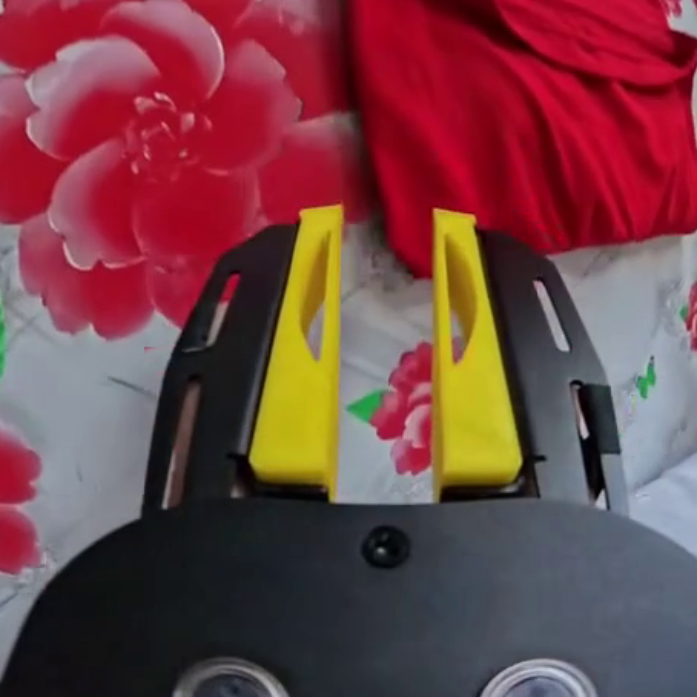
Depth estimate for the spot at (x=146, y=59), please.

About 15.1 centimetres.

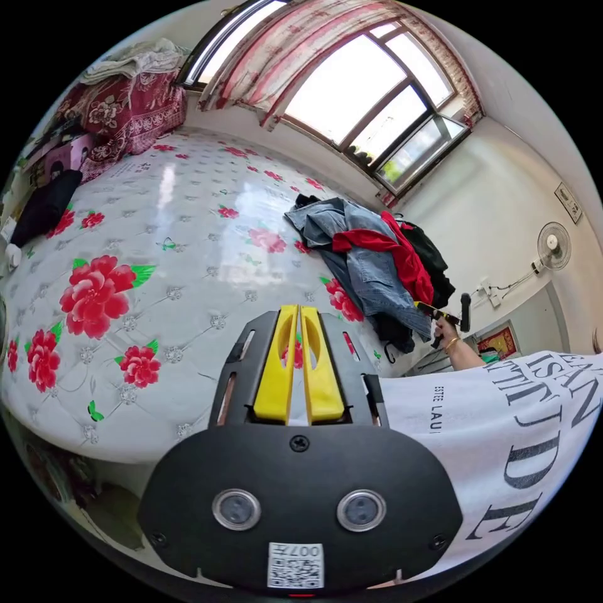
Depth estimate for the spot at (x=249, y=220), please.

About 62.5 centimetres.

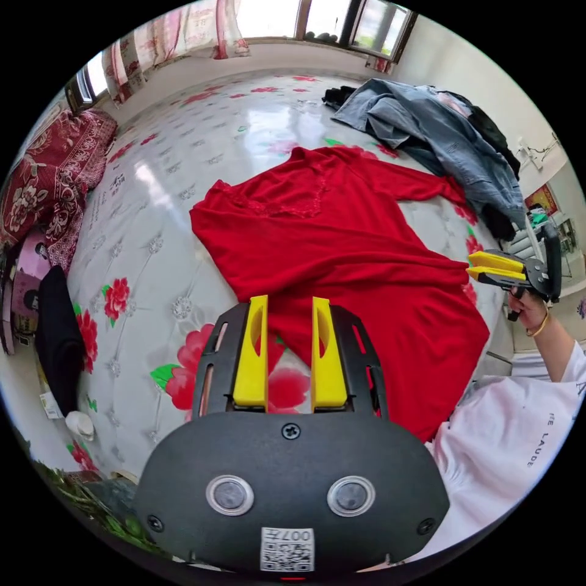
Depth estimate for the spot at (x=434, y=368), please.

About 22.5 centimetres.

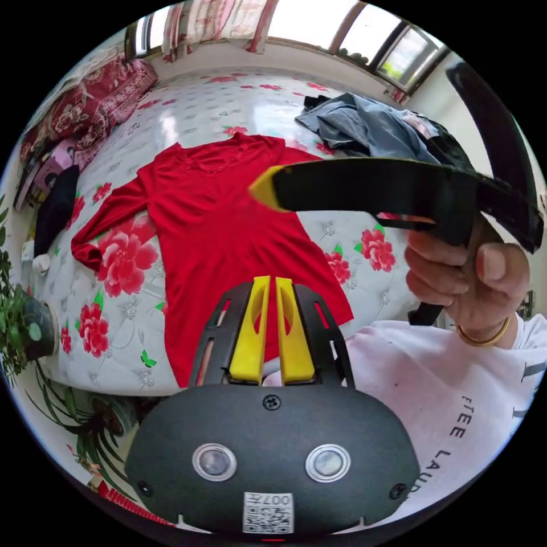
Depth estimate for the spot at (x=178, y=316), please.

About 26.7 centimetres.

